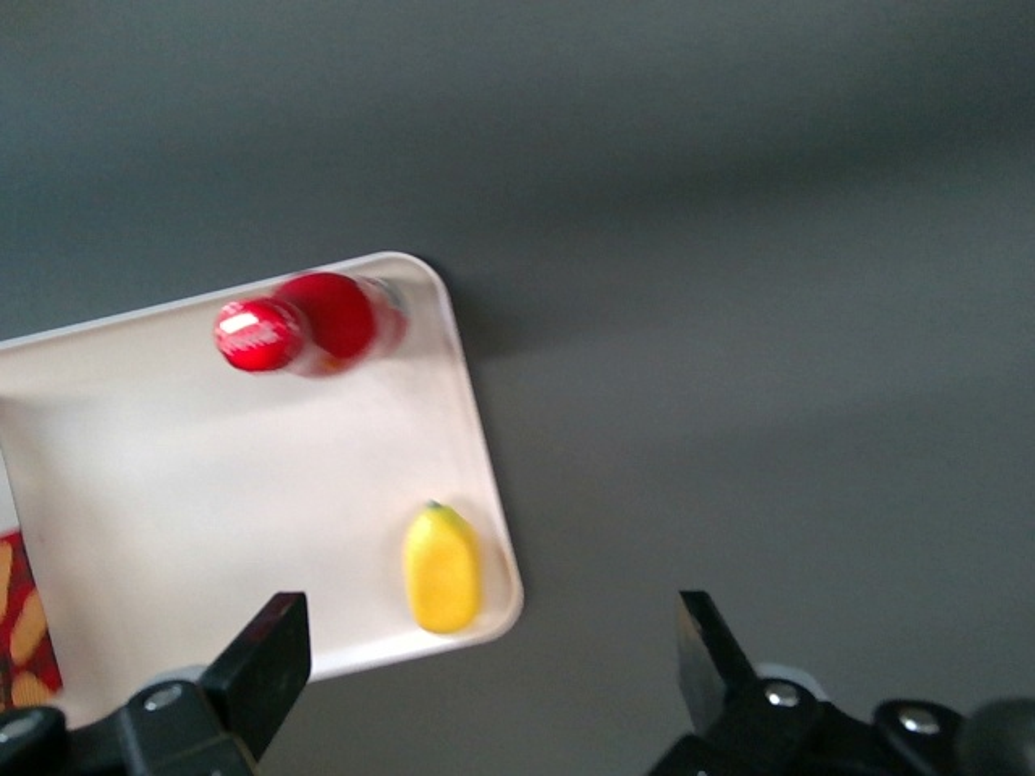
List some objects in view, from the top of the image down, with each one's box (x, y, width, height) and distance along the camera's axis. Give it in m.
1. white tray: [0, 252, 522, 472], 0.409 m
2. red bottle: [213, 272, 195, 105], 0.272 m
3. yellow mango: [403, 501, 79, 133], 0.386 m

